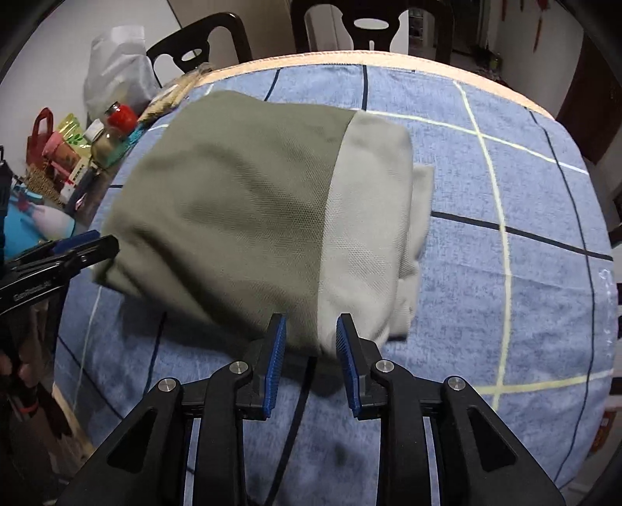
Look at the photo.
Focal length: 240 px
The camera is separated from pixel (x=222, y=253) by 14.7 cm.
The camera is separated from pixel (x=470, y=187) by 20.5 cm.
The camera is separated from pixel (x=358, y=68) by 31.0 cm.
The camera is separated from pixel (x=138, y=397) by 18.2 cm.
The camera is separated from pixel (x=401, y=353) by 16.5 cm.
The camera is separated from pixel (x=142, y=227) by 15.3 cm.
